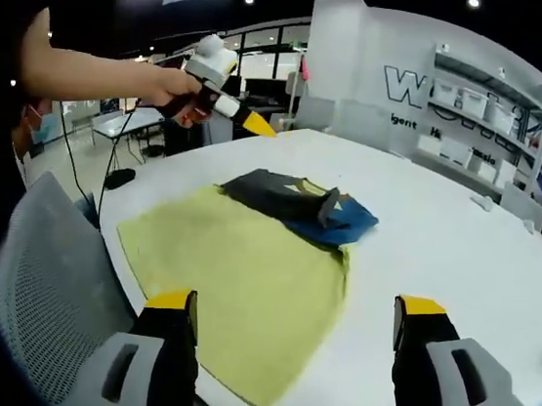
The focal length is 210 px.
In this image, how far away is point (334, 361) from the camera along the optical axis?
16.1 centimetres

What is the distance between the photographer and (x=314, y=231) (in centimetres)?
33.5

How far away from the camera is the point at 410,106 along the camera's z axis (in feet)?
6.358

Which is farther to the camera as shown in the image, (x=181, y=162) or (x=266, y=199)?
(x=181, y=162)

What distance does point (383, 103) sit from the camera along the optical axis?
2.154 metres

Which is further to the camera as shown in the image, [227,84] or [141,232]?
[227,84]

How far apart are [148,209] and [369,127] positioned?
1592 millimetres

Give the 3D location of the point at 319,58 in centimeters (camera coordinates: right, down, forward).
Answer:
(60.5, -194.4, 220.5)

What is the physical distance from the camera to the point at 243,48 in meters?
3.675

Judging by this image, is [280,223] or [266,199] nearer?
[280,223]

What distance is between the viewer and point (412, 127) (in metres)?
2.016

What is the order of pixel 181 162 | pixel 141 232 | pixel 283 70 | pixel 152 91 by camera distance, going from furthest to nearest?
pixel 283 70 > pixel 181 162 > pixel 141 232 > pixel 152 91

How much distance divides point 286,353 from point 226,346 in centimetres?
6.3

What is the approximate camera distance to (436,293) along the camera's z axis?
0.737ft

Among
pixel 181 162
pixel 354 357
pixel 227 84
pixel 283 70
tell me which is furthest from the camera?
pixel 283 70

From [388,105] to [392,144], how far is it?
20.71 inches

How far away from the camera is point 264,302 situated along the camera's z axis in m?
0.228

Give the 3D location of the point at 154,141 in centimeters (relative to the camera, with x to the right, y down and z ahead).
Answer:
(-234.0, -121.1, 351.4)

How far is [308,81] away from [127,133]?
2.577 meters

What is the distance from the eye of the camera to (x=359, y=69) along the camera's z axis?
2.117 meters

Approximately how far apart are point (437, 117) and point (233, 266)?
109.25 inches

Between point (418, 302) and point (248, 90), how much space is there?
435.6 cm

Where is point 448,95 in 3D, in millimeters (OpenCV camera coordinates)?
(1691, -1062, 1225)
